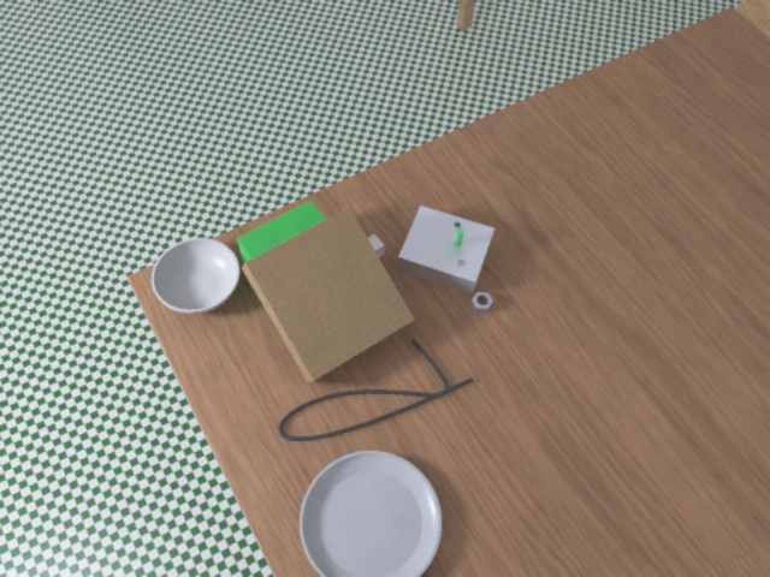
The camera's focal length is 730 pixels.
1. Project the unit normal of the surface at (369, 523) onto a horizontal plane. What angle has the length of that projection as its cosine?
roughly 90°
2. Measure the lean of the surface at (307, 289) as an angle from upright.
roughly 64°
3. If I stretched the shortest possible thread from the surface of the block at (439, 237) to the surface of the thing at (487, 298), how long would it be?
roughly 6 mm
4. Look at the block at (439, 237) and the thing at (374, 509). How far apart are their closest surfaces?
roughly 264 mm
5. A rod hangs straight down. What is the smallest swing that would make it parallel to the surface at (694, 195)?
roughly 90°
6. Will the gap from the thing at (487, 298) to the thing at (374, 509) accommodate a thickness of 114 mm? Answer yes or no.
yes
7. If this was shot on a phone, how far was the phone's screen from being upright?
roughly 59°
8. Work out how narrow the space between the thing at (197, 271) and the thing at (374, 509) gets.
roughly 264 mm
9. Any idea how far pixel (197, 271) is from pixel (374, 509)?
roughly 419 mm
